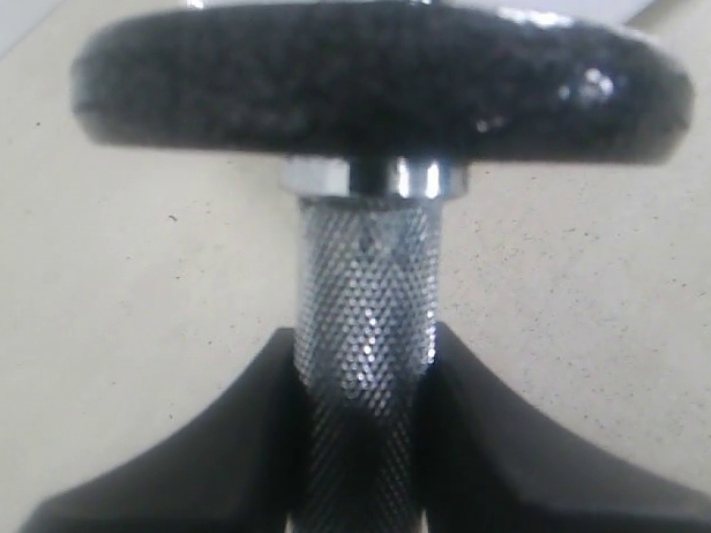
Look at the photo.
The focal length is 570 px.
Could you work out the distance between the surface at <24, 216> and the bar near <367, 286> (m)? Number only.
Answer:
0.274
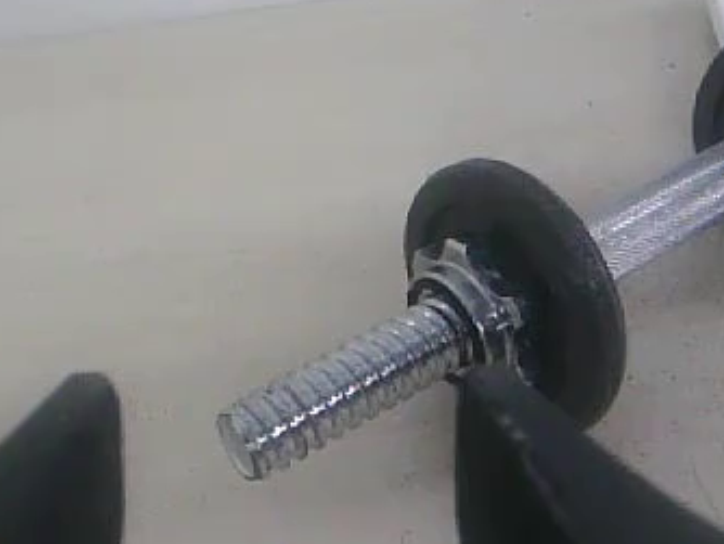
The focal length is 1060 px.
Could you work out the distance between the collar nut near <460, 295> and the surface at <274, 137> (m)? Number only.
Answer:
0.200
